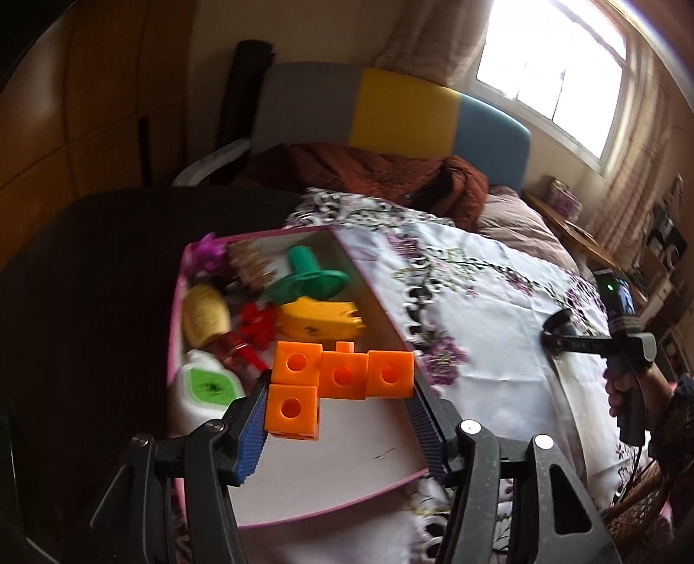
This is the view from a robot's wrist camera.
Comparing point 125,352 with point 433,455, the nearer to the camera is point 433,455.
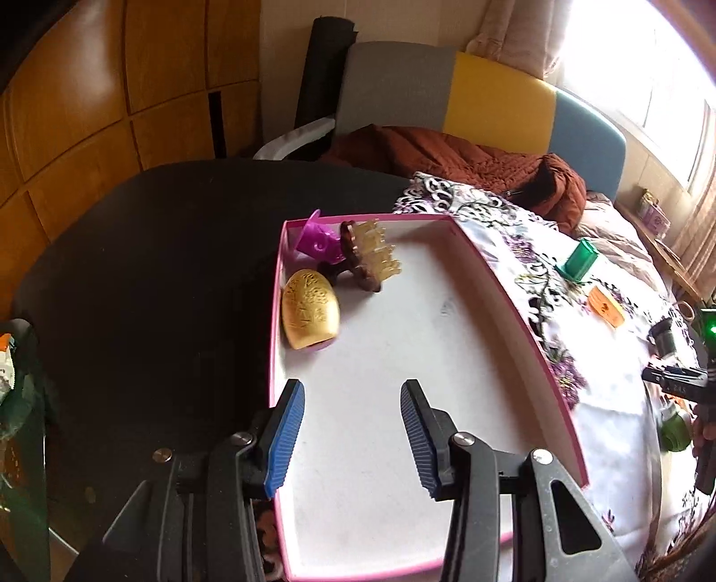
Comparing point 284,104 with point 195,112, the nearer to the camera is point 195,112.
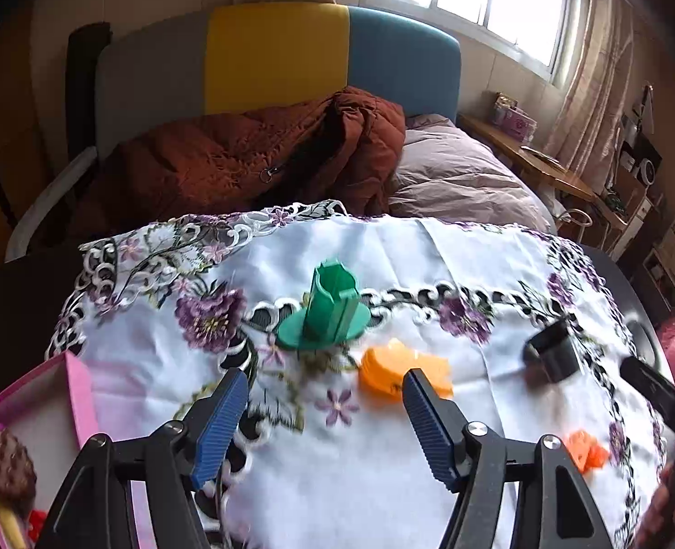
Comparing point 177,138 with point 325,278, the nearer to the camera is point 325,278.
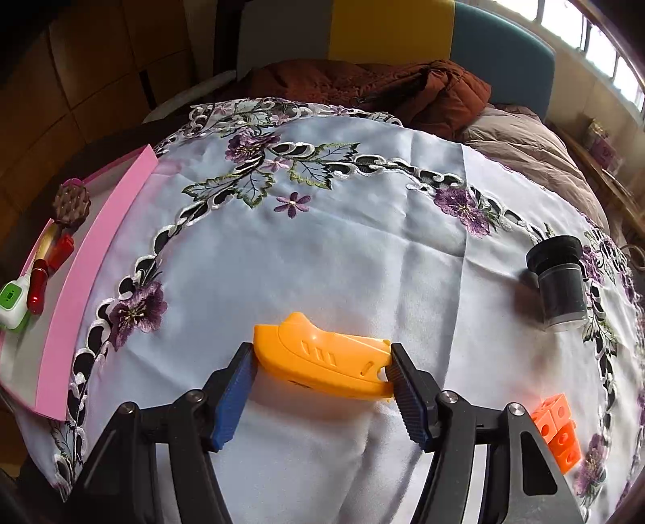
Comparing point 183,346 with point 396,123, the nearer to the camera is point 183,346.
